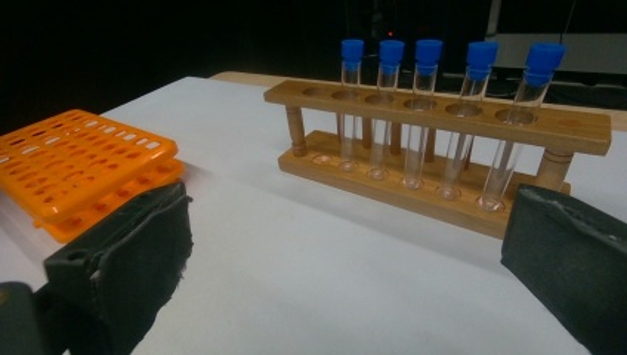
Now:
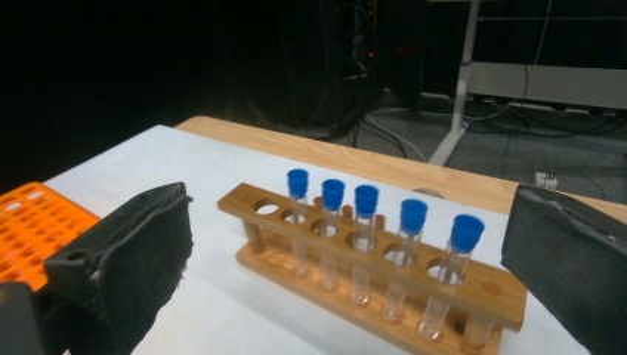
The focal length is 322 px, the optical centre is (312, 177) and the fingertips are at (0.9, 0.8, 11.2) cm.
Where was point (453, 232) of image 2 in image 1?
[527, 58]
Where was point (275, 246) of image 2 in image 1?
[319, 150]
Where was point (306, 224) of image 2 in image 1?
[360, 98]
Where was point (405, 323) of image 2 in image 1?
[463, 199]
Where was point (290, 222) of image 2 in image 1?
[342, 98]
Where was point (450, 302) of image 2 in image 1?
[525, 138]
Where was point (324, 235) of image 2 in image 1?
[380, 103]
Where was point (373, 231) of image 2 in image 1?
[430, 97]
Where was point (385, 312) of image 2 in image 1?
[440, 193]
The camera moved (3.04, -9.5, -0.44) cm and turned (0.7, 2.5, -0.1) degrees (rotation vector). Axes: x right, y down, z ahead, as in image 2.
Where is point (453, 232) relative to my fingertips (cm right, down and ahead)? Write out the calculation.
In image 1: (527, 58)
Lens distortion: small
Corrected for the turn = (527, 58) rotated by (-0.7, -2.5, 0.1) degrees = (507, 66)
Disparity in y = 66 - 232 = -166 px
Pixels from centre = 66 - 177 = -111 px
Depth = (focal length * move down - pixels from centre * move ahead) / disparity = (322 * (-9.5) - (-111) * (-0.44)) / (-166) = (-3059 - 48.84) / (-166) = -3107.84 / (-166) = 18.7 cm
Right of the camera = (x - centre x) * depth / focal length = (453 - 312) * 18.7 / 322 = 8.2 cm
Down from the camera = (y - centre y) * depth / focal length = (232 - 177) * 18.7 / 322 = 3.2 cm
Offset = (right, down, depth) - fingertips = (8.2, 3.2, 18.7) - (0.9, 0.8, 11.2) = (7.3, 2.4, 7.5) cm
Between the fingers? no
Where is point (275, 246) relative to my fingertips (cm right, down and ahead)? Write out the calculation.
In image 1: (319, 150)
Lens distortion: small
Corrected for the turn = (319, 150) rotated by (-0.7, -2.5, 0.1) degrees = (305, 154)
Disparity in y = 154 - 246 = -92 px
Pixels from centre = 154 - 177 = -23 px
Depth = (focal length * move down - pixels from centre * move ahead) / disparity = (322 * (-9.5) - (-23) * (-0.44)) / (-92) = (-3059 - 10.12) / (-92) = -3069.12 / (-92) = 33.4 cm
Right of the camera = (x - centre x) * depth / focal length = (275 - 312) * 33.4 / 322 = -3.8 cm
Down from the camera = (y - centre y) * depth / focal length = (246 - 177) * 33.4 / 322 = 7.2 cm
Offset = (right, down, depth) - fingertips = (-3.8, 7.2, 33.4) - (0.9, 0.8, 11.2) = (-4.7, 6.4, 22.2) cm
Between the fingers? no
